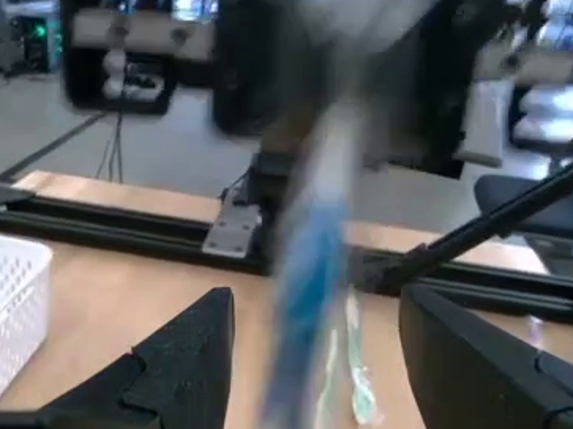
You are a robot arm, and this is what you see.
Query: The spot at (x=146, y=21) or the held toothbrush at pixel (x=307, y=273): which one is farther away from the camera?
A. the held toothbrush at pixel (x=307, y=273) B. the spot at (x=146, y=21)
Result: B.
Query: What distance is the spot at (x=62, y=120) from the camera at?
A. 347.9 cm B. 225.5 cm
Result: A.
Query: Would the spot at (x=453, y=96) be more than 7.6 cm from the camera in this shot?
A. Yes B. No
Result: A.
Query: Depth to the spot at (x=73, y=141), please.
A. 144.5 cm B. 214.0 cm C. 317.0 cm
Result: C.
